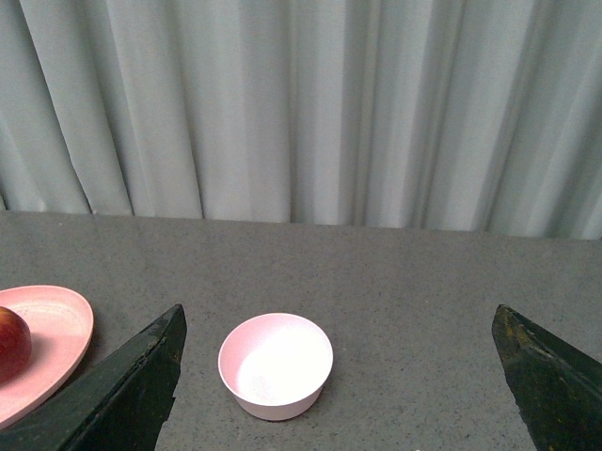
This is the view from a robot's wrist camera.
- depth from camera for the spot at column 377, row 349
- 46.1 centimeters
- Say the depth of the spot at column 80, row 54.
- 59.2 centimeters
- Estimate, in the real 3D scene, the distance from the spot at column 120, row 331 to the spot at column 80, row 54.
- 44.2 centimeters
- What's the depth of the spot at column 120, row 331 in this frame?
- 49.3 centimeters
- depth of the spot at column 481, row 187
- 67.6 centimeters
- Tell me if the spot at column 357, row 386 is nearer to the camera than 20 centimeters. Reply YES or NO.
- NO
